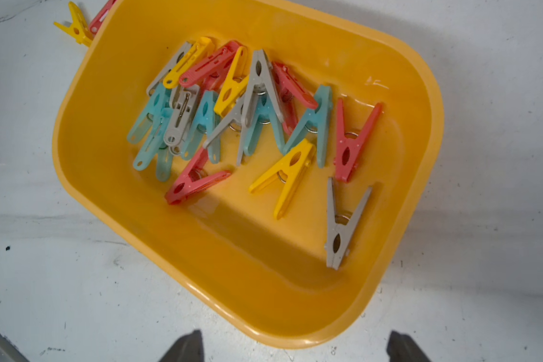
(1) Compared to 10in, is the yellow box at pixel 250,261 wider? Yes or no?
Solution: no
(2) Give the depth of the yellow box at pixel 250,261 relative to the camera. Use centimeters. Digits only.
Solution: 23.7
